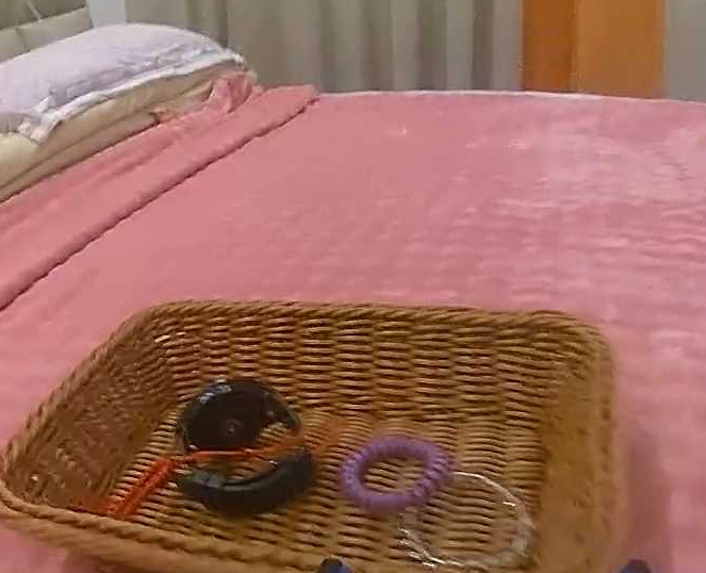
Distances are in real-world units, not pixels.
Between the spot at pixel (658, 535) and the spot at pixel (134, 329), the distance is 31.8 cm.
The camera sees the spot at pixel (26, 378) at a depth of 48.5 cm.
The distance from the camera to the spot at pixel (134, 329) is 39.2 cm.
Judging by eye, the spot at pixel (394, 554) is 26.7 cm from the camera.
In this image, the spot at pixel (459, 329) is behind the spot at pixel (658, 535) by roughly 8.7 cm.
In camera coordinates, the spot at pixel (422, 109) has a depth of 123.3 cm.
